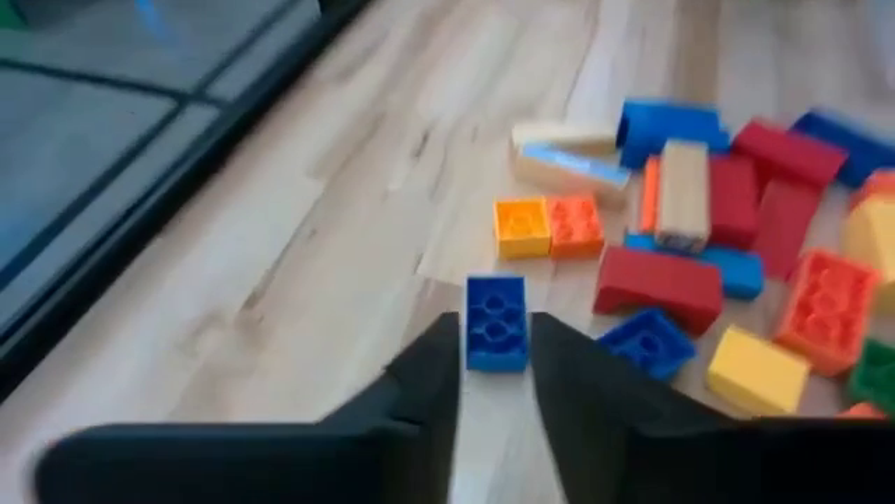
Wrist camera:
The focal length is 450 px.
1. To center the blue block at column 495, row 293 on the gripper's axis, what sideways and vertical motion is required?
Move 1.4 cm right and 5.0 cm down.
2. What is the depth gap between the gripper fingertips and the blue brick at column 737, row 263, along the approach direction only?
Approx. 14.6 cm.
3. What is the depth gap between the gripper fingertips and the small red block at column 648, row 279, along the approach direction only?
Approx. 12.6 cm.
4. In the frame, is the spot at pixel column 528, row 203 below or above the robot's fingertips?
The spot at pixel column 528, row 203 appears above the robot's fingertips in the frame.
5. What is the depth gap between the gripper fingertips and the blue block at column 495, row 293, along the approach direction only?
Approx. 13.4 cm.
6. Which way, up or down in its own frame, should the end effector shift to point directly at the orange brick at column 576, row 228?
Move down.
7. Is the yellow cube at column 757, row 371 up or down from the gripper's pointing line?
It's down in the gripper's frame.
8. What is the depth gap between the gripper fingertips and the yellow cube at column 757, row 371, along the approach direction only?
Approx. 8.8 cm.
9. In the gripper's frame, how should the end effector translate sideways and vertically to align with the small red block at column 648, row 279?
Move 9.4 cm right and 3.9 cm down.
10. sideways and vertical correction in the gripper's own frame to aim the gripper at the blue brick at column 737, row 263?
The gripper should go 15.4 cm right and 3.8 cm down.
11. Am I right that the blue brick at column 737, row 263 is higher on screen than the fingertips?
Yes.
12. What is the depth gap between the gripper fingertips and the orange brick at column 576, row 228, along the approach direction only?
Approx. 16.9 cm.
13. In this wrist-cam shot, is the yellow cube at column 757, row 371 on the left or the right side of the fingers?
Right, judging by the image.
